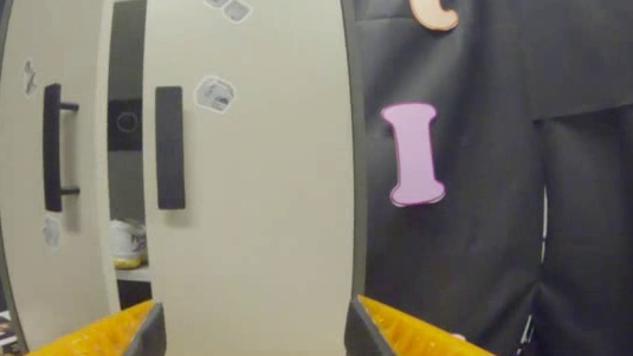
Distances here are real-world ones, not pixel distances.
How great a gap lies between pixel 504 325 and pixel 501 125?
0.709 metres

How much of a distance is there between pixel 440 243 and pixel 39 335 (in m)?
0.984

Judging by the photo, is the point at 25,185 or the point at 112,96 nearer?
the point at 25,185

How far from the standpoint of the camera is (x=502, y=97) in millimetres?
1047

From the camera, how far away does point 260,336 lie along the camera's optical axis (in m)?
0.446

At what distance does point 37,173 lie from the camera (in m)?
0.370

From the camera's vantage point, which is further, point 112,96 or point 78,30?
point 112,96

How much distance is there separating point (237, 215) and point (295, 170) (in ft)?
0.298

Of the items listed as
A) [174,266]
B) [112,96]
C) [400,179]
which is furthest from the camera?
[400,179]

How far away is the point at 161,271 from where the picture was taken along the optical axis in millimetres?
409

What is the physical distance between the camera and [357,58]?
466 millimetres

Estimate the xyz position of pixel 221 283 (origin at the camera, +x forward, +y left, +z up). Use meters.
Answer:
(0.430, 0.109, -0.145)

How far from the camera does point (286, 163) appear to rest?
446 mm

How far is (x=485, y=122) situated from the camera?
104.7 centimetres

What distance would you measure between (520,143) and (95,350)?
119.3 cm

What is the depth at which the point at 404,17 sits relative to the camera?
1.043 m

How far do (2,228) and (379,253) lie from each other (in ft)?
2.940

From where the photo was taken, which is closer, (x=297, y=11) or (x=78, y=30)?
(x=78, y=30)

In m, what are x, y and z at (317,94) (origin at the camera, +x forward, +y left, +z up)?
(0.453, -0.004, 0.115)

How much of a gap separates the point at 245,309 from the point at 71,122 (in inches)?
12.80

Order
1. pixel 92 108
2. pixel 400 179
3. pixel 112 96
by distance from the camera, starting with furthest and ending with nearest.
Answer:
1. pixel 400 179
2. pixel 112 96
3. pixel 92 108

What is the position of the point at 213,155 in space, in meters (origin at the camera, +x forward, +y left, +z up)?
(0.420, 0.117, 0.029)

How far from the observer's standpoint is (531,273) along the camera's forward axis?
40.89 inches
